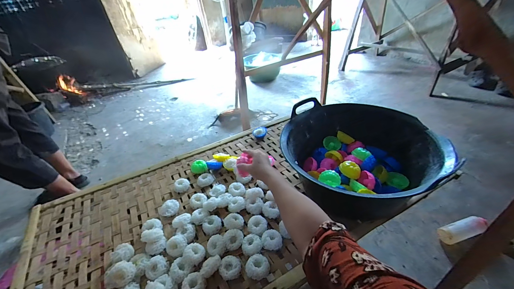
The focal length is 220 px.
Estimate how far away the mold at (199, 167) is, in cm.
81.0
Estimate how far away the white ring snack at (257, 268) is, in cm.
51.0
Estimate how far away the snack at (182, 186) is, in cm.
74.3
